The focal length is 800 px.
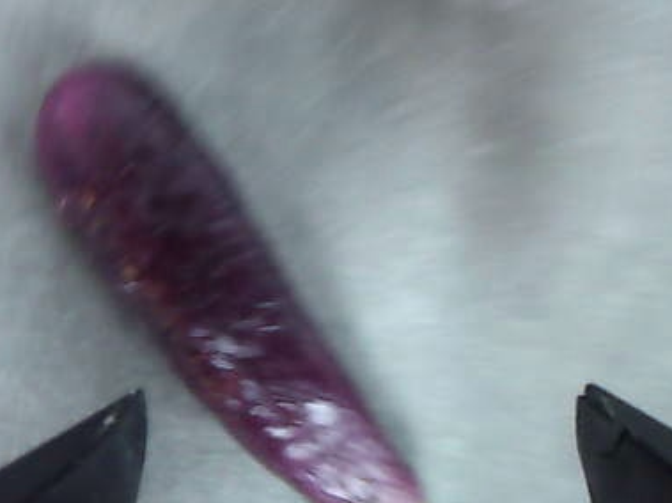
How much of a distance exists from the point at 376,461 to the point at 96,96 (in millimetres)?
127

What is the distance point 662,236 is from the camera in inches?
10.79

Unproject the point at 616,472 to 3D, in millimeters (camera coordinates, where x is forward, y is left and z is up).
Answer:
(114, -40, -32)

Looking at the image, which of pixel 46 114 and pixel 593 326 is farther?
pixel 593 326

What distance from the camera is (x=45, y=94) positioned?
0.747 ft

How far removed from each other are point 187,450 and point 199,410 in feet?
0.039

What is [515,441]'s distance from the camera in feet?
0.844

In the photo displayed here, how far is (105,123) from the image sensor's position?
212mm

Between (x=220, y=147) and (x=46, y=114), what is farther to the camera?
(x=220, y=147)

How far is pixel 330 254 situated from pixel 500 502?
0.096m

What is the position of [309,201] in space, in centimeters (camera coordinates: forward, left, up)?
(24.5, 0.8, 1.5)

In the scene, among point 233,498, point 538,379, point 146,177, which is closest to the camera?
point 146,177

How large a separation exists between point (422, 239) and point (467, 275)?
1.9 centimetres

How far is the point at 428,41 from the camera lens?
25.8cm

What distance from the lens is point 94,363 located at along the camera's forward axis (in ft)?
0.750

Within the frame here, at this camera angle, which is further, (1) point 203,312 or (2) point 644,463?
(1) point 203,312

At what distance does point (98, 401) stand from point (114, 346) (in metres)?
0.016

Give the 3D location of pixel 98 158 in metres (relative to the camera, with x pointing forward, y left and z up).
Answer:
(0.211, 0.061, 0.024)

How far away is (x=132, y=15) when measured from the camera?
9.30 inches

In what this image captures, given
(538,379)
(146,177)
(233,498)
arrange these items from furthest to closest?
(538,379) > (233,498) > (146,177)

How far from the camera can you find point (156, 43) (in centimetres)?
23.7

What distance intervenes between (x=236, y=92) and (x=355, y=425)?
4.11 inches

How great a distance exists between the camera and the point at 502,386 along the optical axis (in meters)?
0.257
